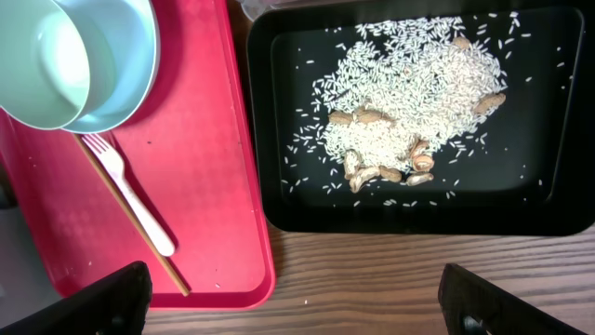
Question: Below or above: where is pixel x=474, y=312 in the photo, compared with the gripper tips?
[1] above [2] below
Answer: 2

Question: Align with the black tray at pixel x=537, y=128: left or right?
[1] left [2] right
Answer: 2

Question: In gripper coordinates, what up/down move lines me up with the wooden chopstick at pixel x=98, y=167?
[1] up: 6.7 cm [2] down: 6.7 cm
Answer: 2

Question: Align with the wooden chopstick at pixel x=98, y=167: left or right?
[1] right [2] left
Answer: 2

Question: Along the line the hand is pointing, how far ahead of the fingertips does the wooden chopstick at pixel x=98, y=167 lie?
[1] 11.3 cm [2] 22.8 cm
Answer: 2

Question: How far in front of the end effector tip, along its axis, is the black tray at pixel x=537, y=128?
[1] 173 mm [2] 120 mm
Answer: 1

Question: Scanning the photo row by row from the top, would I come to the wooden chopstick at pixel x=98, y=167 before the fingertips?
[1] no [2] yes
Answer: 2

